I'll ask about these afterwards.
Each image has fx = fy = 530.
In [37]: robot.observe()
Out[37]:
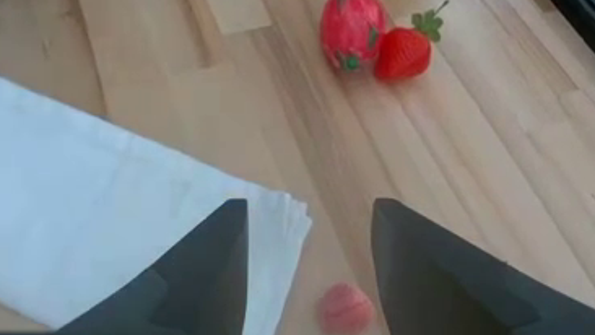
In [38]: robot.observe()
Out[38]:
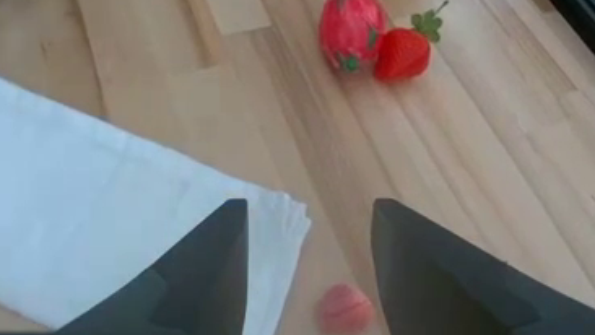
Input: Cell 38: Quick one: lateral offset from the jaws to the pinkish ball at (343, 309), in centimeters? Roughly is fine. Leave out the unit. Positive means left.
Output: -3
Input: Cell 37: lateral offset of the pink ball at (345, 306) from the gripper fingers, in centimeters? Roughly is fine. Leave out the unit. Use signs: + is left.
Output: -3
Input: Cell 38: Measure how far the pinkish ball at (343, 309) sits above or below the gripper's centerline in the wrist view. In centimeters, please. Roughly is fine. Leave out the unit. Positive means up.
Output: -13
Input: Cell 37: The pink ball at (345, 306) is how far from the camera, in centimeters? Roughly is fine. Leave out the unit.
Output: 28
